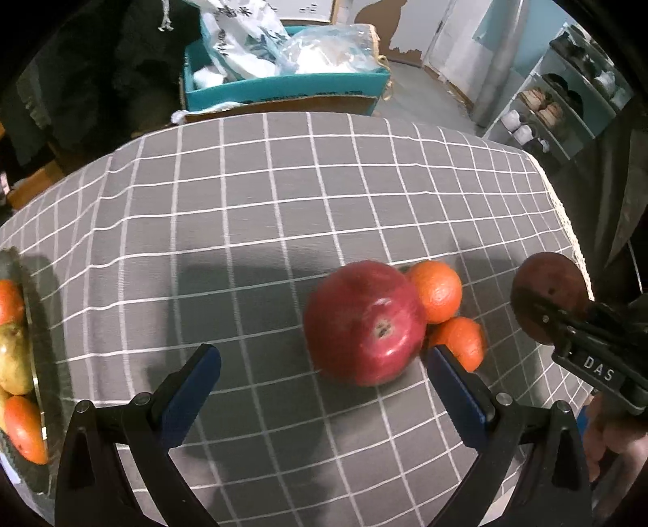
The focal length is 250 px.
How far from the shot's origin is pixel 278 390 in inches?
5.74

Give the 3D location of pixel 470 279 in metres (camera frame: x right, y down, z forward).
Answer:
(0.141, 0.006, 0.208)

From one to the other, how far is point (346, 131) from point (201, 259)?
173 millimetres

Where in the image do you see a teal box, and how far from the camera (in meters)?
(284,87), 0.298 meters

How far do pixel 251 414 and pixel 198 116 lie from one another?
0.38 meters

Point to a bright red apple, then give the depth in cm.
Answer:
(365, 324), 11.4 cm

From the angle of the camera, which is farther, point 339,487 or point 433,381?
point 339,487

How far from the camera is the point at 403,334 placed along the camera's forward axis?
117 mm

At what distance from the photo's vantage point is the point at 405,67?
1150mm

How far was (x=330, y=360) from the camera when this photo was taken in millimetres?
118

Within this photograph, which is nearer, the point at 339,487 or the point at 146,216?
the point at 339,487

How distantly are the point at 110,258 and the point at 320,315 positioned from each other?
158 mm

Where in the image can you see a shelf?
(565, 103)

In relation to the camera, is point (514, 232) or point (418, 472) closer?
point (418, 472)

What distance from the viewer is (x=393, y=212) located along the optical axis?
0.21 m

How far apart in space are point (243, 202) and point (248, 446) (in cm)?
17.5

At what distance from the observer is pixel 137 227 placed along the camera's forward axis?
0.14m

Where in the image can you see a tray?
(35, 337)

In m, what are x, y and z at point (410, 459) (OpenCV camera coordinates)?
(0.065, 0.136, 0.136)

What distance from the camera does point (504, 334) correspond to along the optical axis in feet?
0.63

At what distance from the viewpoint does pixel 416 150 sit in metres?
0.23
